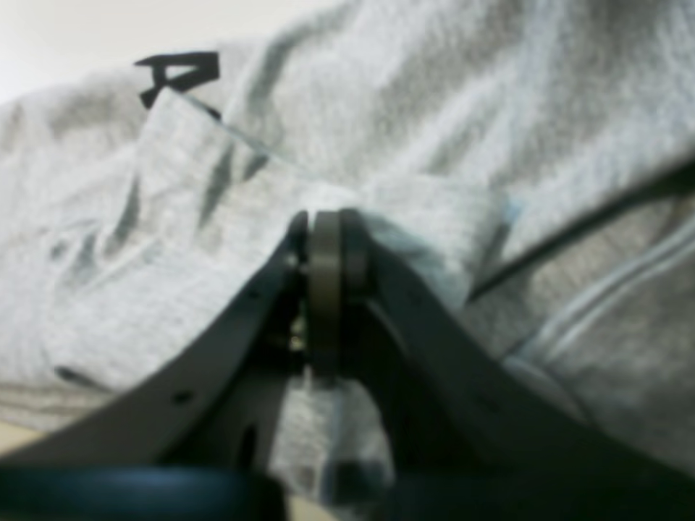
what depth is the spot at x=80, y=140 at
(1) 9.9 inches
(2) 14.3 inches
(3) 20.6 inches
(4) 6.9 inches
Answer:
4
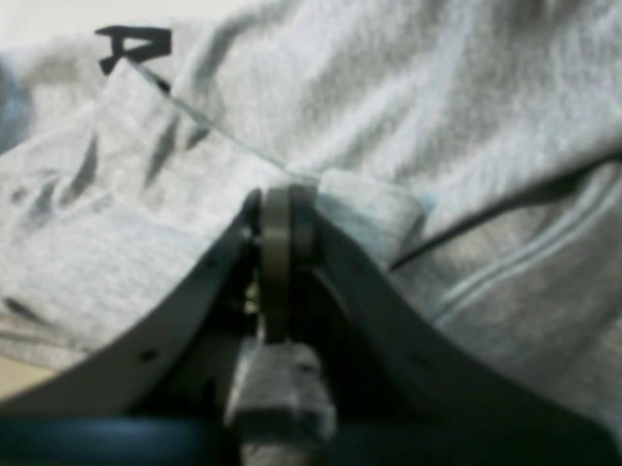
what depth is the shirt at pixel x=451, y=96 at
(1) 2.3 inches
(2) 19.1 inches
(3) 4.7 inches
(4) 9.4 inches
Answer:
3
